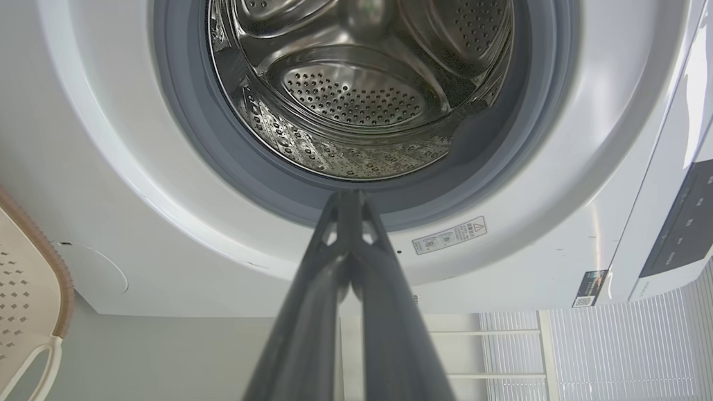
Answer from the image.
farther from lens, the point at <152, 136> or the point at <258, 299>: point at <258, 299>
farther from lens, the point at <140, 229> or the point at <195, 337>: point at <195, 337>
farther from lens, the point at <4, 373> or the point at <347, 22>: point at <347, 22>
depth at the point at <85, 231> (centimeters): 40
